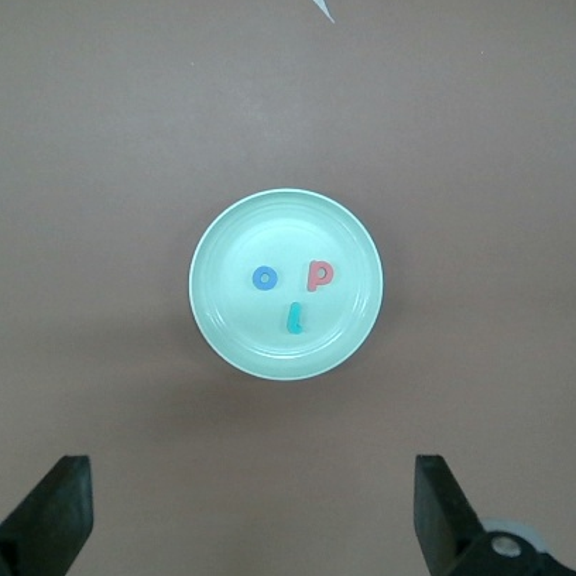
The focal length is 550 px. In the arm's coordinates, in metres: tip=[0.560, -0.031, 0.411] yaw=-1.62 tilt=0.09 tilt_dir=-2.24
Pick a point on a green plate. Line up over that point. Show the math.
Green plate: pixel (287, 268)
Spot straight below the gripper: (251, 265)
Gap right in the picture ≈ 0.037 m
Gap up in the picture ≈ -0.004 m
Picture right, in the arm's axes = (cos(yaw), sin(yaw)) = (cos(-1.62), sin(-1.62)) = (-0.049, -0.999)
Picture up, in the arm's axes = (-sin(yaw), cos(yaw)) = (0.999, -0.049)
Move = gap right * picture right + gap up * picture up = 0.037 * (-0.049, -0.999) + (-0.004) * (0.999, -0.049) = (-0.006, -0.037) m
Target = tip + move = (0.560, -0.031) + (-0.006, -0.037) = (0.554, -0.068) m
Length of the move = sqrt((-0.006)^2 + (-0.037)^2) = 0.037 m
Lined up already (within 0.02 m)? 0.037 >= 0.02, so no
